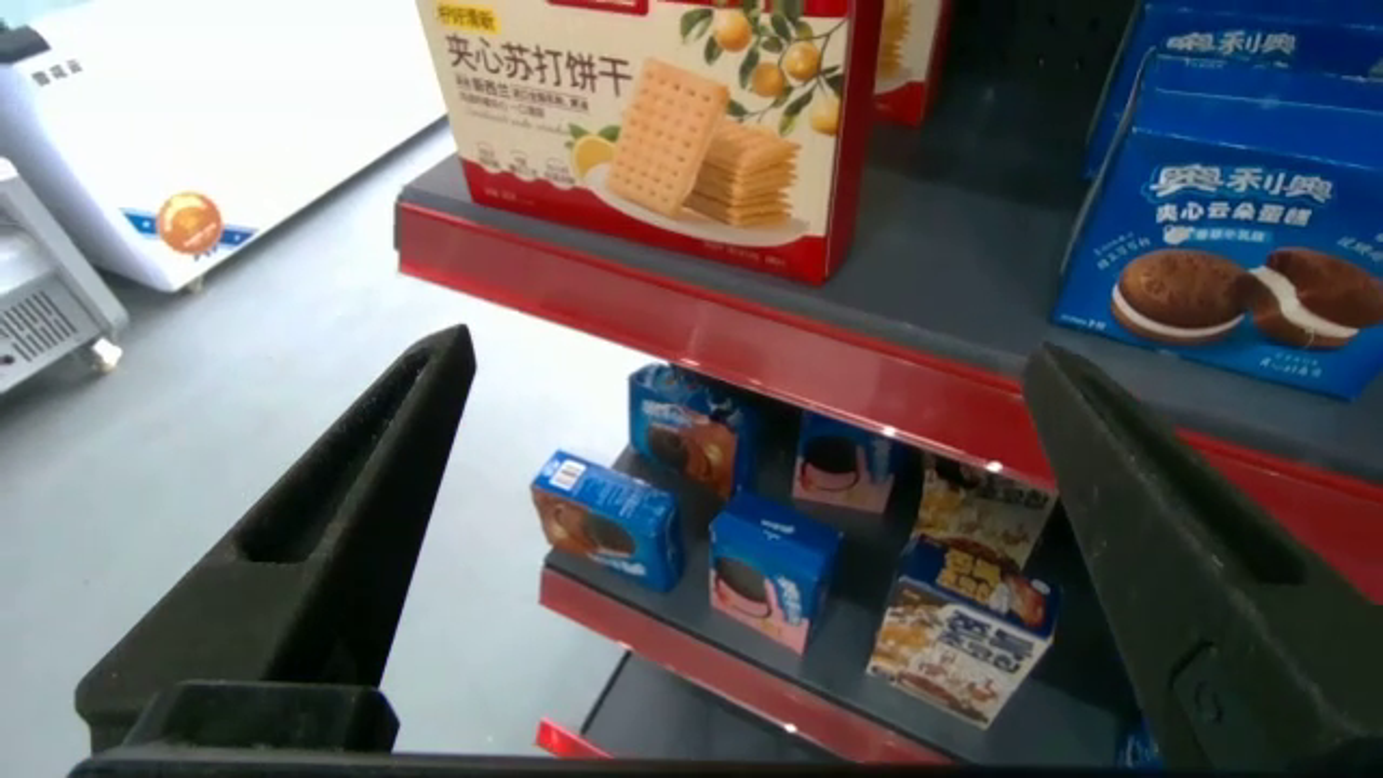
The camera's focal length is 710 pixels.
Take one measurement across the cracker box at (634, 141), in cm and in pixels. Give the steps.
Physical size ≈ 20.7 cm
Edges: (457, 141), (867, 141)
Size in pixels = 867 − 457 = 410 px
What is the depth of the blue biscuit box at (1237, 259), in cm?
25.9
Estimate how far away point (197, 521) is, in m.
1.276
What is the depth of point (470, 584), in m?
1.190
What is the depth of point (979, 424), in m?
0.302
